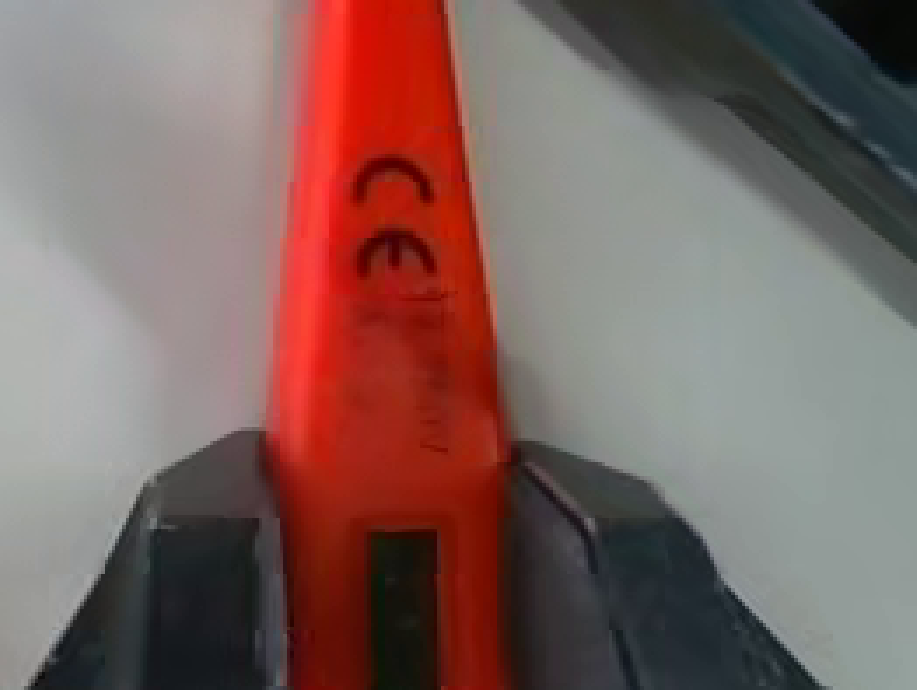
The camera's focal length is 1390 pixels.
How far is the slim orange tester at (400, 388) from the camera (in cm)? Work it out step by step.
True span ~ 1.5 cm
Endpoints: (272, 392), (500, 385)
Span in the image = sqrt((500 - 272)**2 + (392 - 385)**2) = 228 px
Depth = focal length * true span / span in the image = 1390 * 1.5 / 228 = 9.1 cm
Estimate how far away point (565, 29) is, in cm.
9.6
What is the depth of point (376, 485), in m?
0.090
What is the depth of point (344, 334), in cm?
8.9
